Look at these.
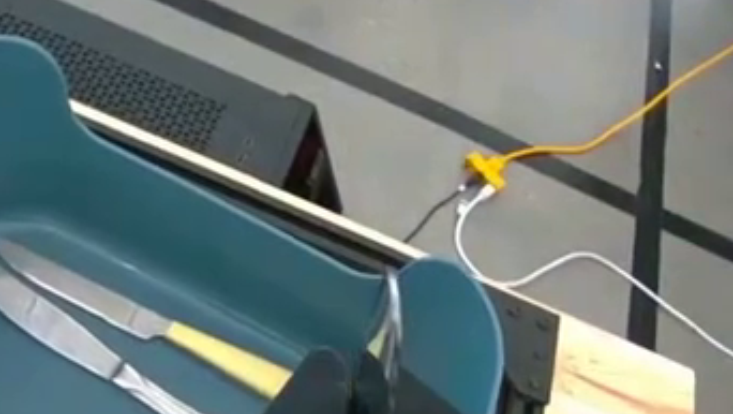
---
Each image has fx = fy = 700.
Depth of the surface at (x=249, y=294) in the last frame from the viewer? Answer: Its depth is about 37 cm.
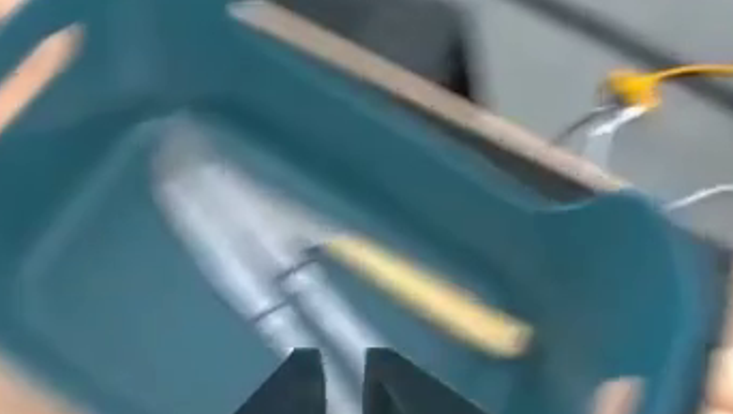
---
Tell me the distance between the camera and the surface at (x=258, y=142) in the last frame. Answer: 37 cm, roughly.
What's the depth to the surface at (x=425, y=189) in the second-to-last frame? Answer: The camera is 166 cm from the surface at (x=425, y=189) in the second-to-last frame.
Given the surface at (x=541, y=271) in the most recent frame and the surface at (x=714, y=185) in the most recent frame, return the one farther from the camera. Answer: The surface at (x=714, y=185) in the most recent frame is deeper.
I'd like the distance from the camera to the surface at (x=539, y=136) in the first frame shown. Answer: Roughly 188 cm.
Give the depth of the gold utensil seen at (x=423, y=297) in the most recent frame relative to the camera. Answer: 36 cm.
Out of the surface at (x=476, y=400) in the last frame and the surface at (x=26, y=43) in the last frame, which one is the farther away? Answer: The surface at (x=476, y=400) in the last frame is deeper.
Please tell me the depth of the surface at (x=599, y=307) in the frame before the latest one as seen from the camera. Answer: It's roughly 165 cm from the lens.
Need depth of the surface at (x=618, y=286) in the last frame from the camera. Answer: It's roughly 31 cm from the lens.
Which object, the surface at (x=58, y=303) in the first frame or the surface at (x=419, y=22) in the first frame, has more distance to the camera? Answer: the surface at (x=419, y=22) in the first frame
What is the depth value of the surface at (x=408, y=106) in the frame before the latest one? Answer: The surface at (x=408, y=106) in the frame before the latest one sits about 178 cm away.
